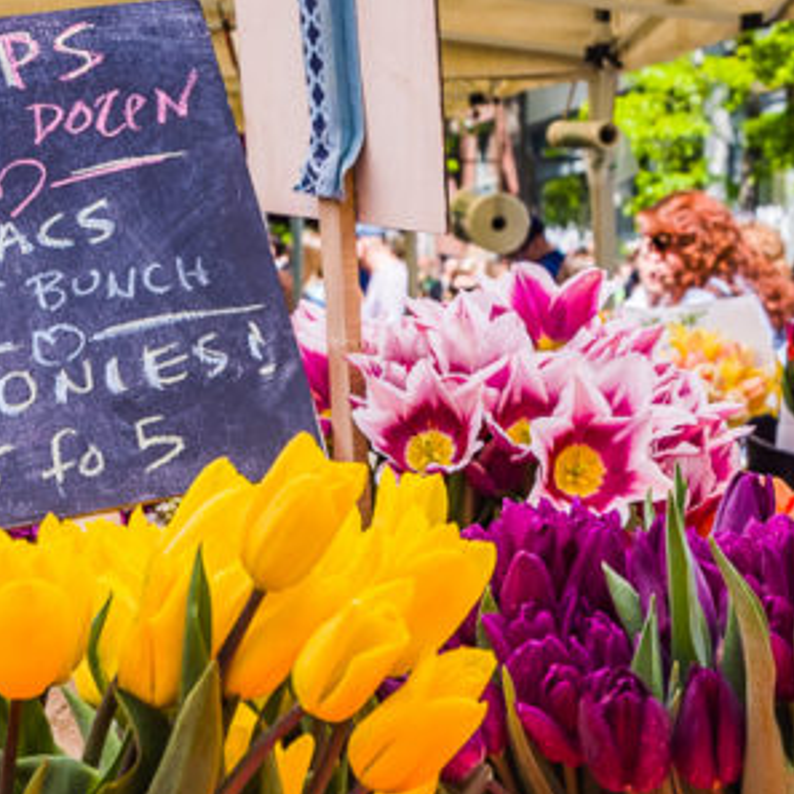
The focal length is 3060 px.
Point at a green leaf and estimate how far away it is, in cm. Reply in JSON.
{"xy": [765, 784], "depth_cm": 167.9}
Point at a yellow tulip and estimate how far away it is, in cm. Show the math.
Pixel: (295, 629)
Endpoints: (225, 680), (407, 581)
Size in pixels = √((407 − 225)² + (680 − 581)²) = 207 px
Physical size ≈ 10.6 cm
Distance = focal length × physical size / size in pixels = 3060 × 10.6 / 207 = 156.7 cm
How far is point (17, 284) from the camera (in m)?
2.454
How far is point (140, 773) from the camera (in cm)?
158.0
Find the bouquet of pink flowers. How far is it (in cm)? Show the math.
Pixel: (536, 397)
Endpoints: (300, 348), (733, 439)
Size in pixels = √((733 − 300)² + (439 − 348)²) = 442 px
Physical size ≈ 36.2 cm
Distance = focal length × physical size / size in pixels = 3060 × 36.2 / 442 = 250.6 cm
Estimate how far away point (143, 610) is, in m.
1.575
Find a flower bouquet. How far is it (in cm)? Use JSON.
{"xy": [776, 701], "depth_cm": 170.8}
